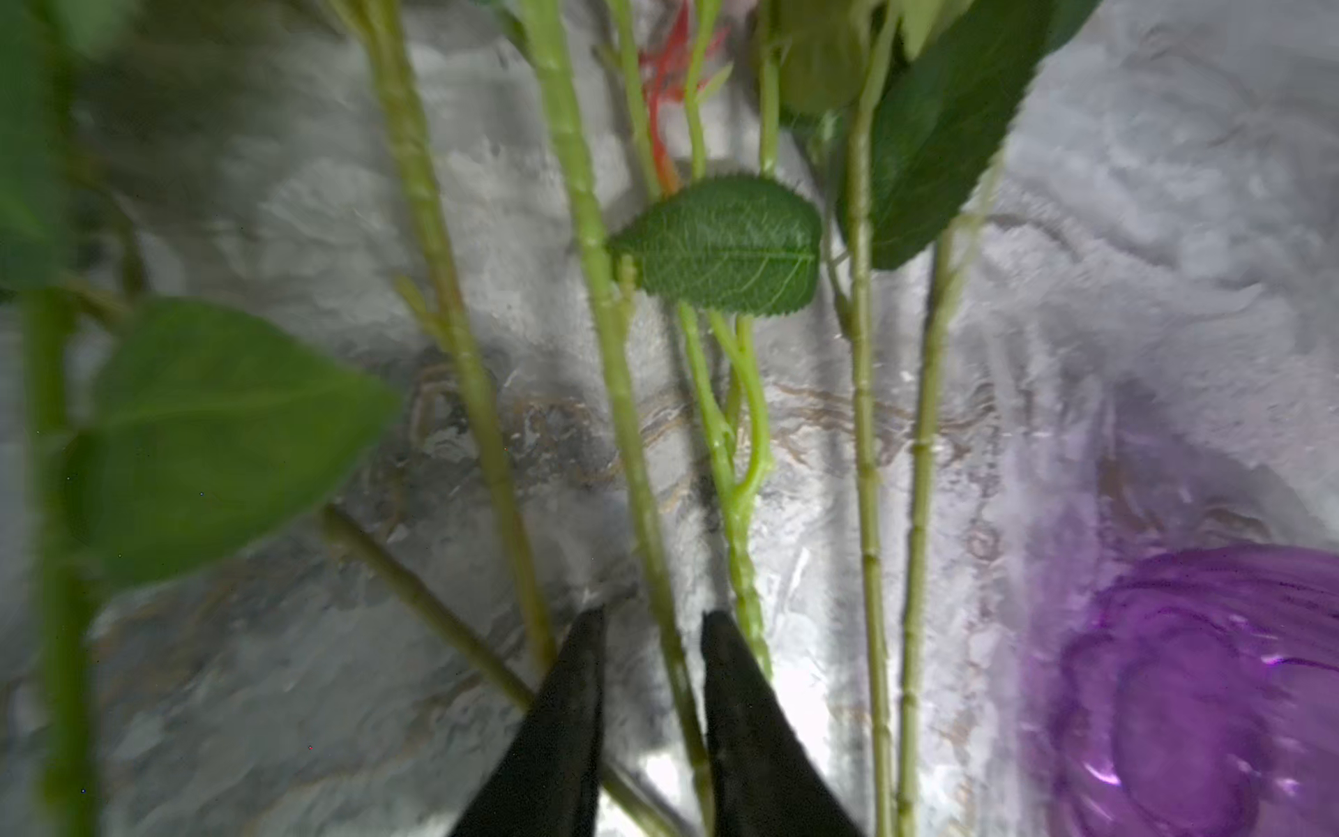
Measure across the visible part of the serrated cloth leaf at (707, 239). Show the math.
Physical size ≈ 4.7 cm
Edge pixels: (617, 231), (820, 250)
Size in pixels = √((820 − 617)² + (250 − 231)²) = 204 px
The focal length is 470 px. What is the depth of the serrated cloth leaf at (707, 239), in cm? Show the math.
Distance from the camera = focal length × physical size / size in pixels = 470 × 4.7 / 204 = 10.8 cm
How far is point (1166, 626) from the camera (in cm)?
12.8
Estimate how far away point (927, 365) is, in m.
0.13
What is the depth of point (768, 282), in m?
0.10
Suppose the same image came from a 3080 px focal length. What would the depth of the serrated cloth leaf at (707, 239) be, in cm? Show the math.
Distance from the camera = focal length × physical size / size in pixels = 3080 × 4.7 / 204 = 71.0 cm
